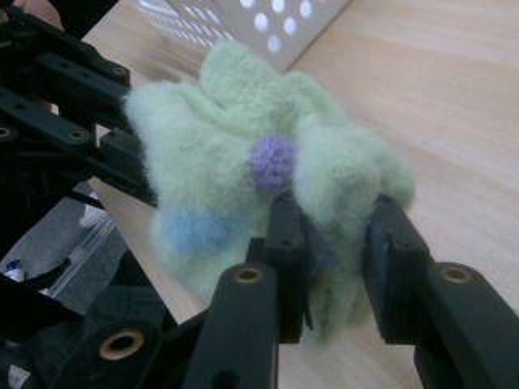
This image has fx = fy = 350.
[request] With the gripper fingers opening to 2.7 cm, is the purple bobble narrow enough to fit between them? True or false?
[reply] true
[request] On screen, relative to the purple bobble, is the white basket at (276, 26) up or down?
[reply] up
[request] Which direction on screen, down or up, brings the decorated mitten to the white basket at (276, 26)?
[reply] up
[request] If the white basket at (276, 26) stays put, does the decorated mitten need a nudge closer to the camera or farther from the camera to meet it?
[reply] farther
[request] Does the white basket at (276, 26) have to move farther from or closer to the camera to get to the purple bobble?
[reply] closer
